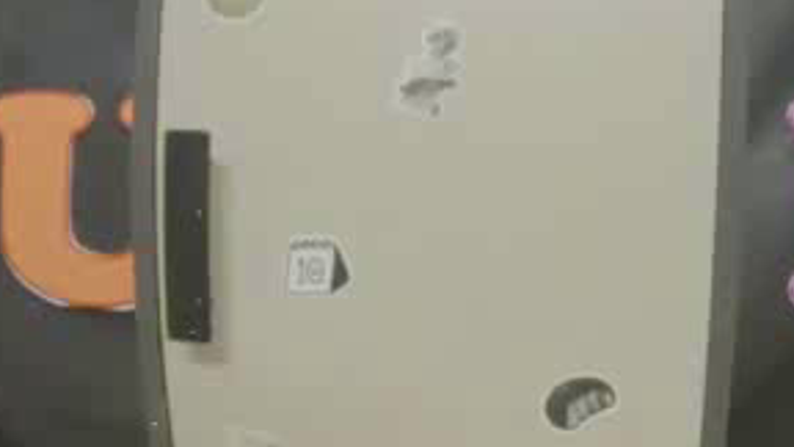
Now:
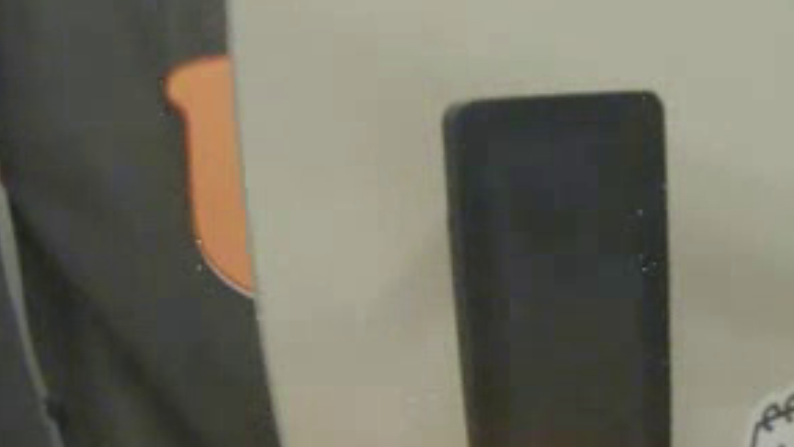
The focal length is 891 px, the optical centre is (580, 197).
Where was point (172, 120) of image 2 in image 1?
out of view
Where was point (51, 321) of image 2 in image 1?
out of view
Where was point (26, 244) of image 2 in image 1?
out of view
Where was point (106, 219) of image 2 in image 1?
out of view
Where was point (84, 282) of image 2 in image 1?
out of view
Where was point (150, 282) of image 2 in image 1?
out of view
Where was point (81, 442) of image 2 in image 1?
out of view
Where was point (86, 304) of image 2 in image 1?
out of view
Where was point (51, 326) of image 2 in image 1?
out of view
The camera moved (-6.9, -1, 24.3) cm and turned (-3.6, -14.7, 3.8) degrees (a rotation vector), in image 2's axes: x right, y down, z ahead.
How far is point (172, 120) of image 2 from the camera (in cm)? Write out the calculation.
In image 1: out of view, so can't triangulate
Depth by eye ≈ 92.0 cm
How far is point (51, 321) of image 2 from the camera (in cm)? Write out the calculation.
In image 1: out of view, so can't triangulate
Depth by eye ≈ 96.2 cm
